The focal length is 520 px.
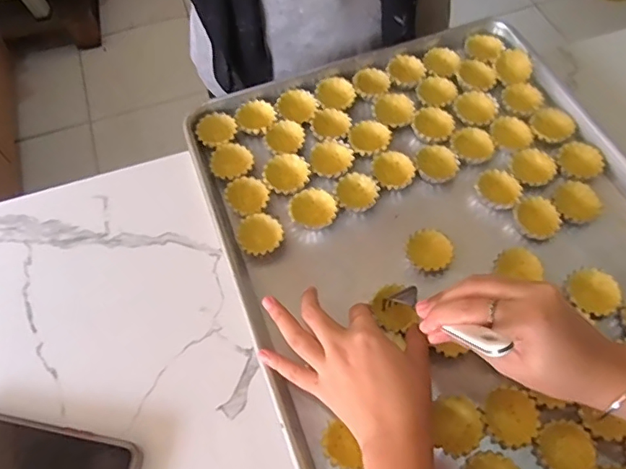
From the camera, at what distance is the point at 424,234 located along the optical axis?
1.601 ft

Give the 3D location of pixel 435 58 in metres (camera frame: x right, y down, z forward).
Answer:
(0.141, -0.203, 0.600)

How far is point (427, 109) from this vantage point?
1.848ft

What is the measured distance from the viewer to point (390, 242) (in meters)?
0.504

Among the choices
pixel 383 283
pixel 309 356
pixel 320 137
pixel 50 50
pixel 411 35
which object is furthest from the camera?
pixel 50 50

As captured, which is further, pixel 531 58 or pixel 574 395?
pixel 531 58

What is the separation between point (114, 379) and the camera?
0.451 meters

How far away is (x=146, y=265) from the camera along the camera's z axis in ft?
1.650

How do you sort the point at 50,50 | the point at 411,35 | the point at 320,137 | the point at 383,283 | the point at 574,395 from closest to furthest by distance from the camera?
the point at 574,395 → the point at 383,283 → the point at 320,137 → the point at 411,35 → the point at 50,50

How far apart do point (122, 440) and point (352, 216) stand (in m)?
0.286

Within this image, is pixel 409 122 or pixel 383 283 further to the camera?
pixel 409 122

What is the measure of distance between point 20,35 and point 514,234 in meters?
1.734

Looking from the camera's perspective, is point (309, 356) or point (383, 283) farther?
point (383, 283)

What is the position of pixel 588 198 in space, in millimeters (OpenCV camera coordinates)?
(268, -35, 504)

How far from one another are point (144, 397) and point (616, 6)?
2177 mm

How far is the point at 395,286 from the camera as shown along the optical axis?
0.466 meters

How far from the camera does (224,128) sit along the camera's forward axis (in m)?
0.571

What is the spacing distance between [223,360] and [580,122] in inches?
16.95

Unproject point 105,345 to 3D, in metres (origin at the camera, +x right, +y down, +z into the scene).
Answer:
(-0.185, 0.099, 0.470)

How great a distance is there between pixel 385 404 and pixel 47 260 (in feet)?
1.155

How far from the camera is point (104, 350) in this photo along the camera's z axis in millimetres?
467

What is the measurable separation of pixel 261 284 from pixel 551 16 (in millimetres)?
1910

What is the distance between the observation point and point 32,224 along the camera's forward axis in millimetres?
526
